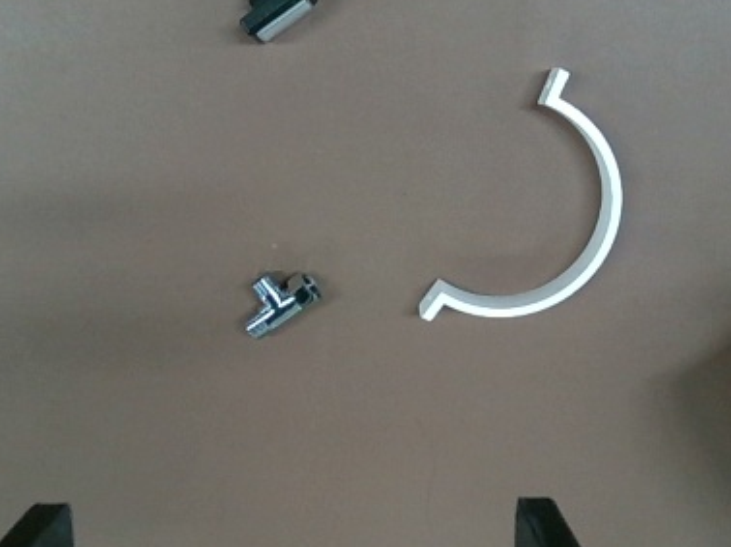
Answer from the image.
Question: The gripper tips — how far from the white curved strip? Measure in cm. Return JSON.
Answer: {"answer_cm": 38.2}

